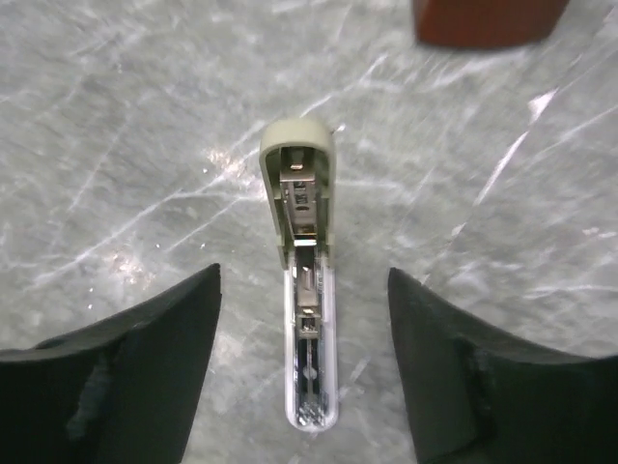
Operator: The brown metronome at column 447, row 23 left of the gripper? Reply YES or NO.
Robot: NO
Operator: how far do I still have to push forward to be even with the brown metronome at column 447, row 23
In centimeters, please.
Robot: Roughly 17.5 cm.
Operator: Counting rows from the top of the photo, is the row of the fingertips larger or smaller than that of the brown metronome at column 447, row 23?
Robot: Larger.
